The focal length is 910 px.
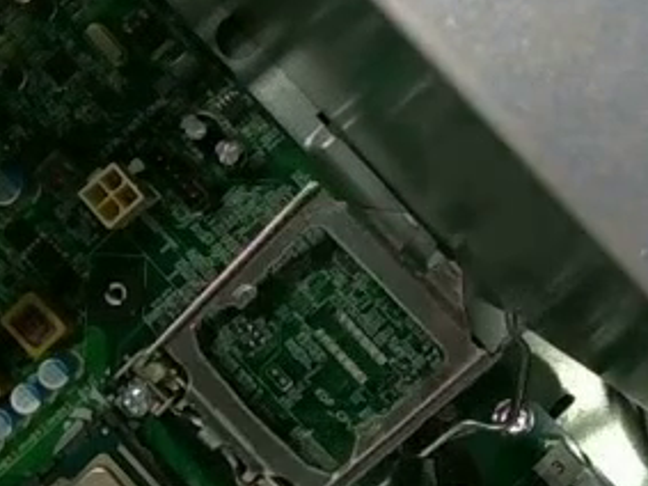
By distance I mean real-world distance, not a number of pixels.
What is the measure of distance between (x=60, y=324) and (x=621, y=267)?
15.5 centimetres

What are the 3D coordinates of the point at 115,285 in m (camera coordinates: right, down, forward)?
(-0.044, 0.009, 0.198)

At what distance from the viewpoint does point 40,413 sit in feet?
0.654

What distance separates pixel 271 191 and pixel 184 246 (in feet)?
0.072

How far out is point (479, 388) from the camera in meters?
0.198

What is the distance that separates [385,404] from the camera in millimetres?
198

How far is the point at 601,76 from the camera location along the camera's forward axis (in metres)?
0.054

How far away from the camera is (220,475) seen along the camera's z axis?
198 mm

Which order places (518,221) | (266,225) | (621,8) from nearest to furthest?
(621,8) → (518,221) → (266,225)

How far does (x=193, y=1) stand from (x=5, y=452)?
0.104 m

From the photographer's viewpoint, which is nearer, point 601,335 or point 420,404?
point 601,335

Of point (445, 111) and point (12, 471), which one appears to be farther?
point (12, 471)

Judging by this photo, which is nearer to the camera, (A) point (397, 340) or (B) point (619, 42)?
(B) point (619, 42)

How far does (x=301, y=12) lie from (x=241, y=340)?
0.117m

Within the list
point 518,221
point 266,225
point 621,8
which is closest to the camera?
point 621,8

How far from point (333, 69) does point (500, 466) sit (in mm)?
116

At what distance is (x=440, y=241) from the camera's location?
0.199m

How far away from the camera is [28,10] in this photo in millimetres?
197

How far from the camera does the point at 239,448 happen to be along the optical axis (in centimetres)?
19.8

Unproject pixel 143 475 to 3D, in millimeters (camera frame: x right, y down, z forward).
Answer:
(-37, 47, 196)

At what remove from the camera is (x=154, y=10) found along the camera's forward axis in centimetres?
19.7

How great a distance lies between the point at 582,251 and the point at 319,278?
13.8 cm

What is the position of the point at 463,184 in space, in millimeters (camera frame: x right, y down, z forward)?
(14, -6, 89)
